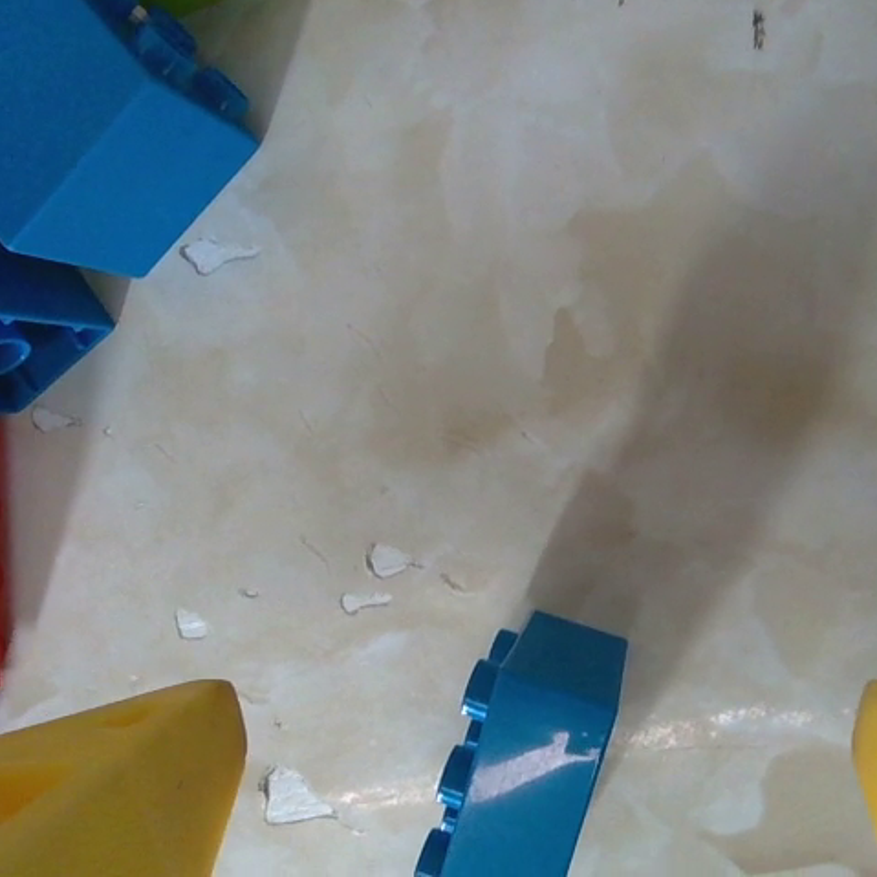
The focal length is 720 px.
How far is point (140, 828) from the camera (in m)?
0.07
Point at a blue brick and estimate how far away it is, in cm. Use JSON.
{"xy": [30, 313], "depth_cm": 13.1}
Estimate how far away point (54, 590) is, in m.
0.16
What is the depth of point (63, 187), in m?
0.12
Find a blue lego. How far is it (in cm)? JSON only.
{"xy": [519, 777], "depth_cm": 11.0}
